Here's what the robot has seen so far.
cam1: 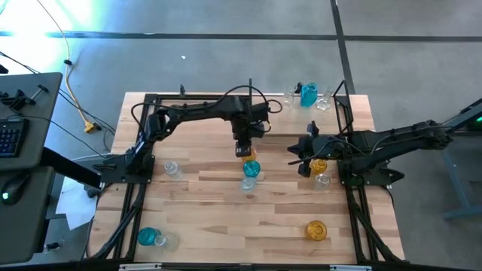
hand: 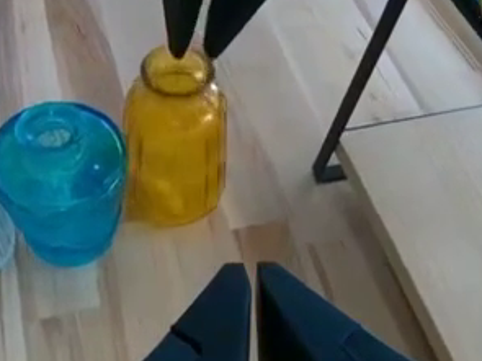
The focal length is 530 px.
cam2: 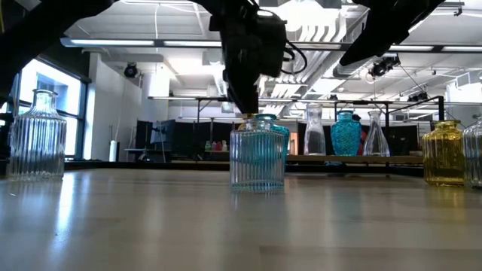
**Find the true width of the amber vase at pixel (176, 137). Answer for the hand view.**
5.4 cm.

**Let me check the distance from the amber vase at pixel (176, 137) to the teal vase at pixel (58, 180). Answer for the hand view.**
6.2 cm.

